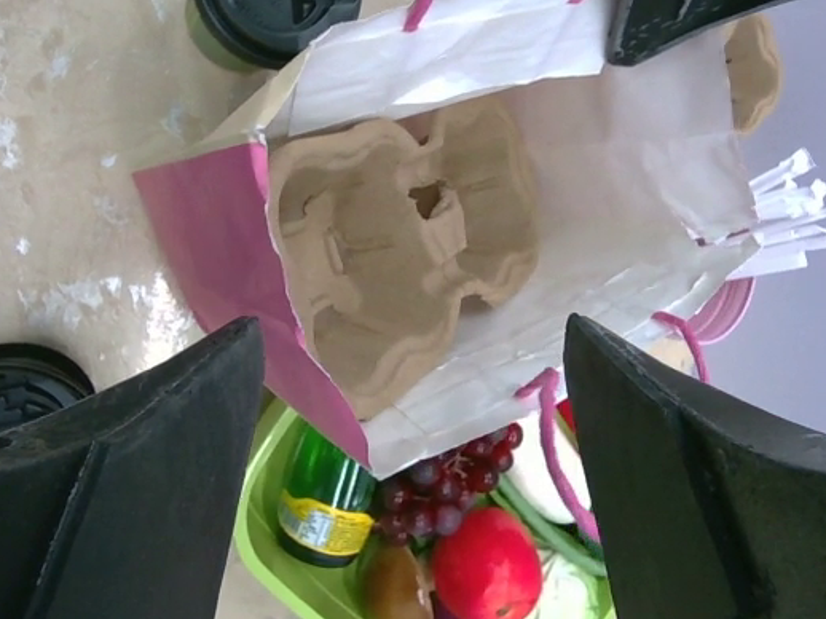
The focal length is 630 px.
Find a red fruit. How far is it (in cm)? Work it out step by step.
Pixel: (487, 568)
Opposite edges: (432, 566), (539, 566)
Apparent size = 539 - 432 = 107 px
True size ≈ 7.6 cm
Distance from the camera = focal length · true size / apparent size = 630 · 7.6 / 107 = 44.7 cm
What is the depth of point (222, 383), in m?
0.115
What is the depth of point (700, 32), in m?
0.251
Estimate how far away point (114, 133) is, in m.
0.388
